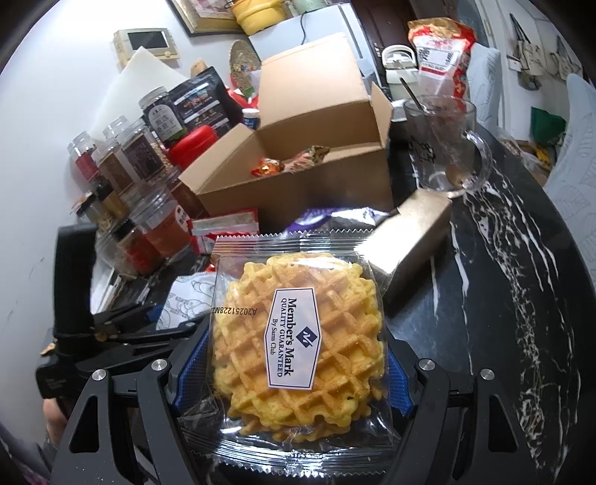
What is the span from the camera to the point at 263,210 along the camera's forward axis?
0.264m

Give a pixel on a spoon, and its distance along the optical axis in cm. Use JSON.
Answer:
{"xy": [456, 177], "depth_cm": 19.7}

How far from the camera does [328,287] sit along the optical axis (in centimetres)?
9.6

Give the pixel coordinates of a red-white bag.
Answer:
[440, 41]

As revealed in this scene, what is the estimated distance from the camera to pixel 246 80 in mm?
593

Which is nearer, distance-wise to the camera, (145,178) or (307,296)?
(307,296)

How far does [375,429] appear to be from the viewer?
8.1 cm

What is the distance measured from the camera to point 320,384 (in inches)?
3.07

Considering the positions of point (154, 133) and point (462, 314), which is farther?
point (154, 133)

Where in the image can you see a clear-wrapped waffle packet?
(298, 336)

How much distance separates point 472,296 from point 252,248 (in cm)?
17.7

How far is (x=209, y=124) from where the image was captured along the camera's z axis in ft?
1.374

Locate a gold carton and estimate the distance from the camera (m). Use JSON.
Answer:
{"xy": [414, 231], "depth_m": 0.160}

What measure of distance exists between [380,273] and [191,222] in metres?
0.274

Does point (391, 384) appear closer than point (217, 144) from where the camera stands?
Yes

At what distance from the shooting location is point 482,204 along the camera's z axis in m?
0.196

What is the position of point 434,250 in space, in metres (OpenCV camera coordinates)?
(0.133, -0.004, 0.186)

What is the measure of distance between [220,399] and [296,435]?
0.130 ft

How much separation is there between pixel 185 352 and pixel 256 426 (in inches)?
1.77

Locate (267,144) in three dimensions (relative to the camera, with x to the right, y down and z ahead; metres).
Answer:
(-0.054, -0.228, 0.435)

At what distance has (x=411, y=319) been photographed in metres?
0.159
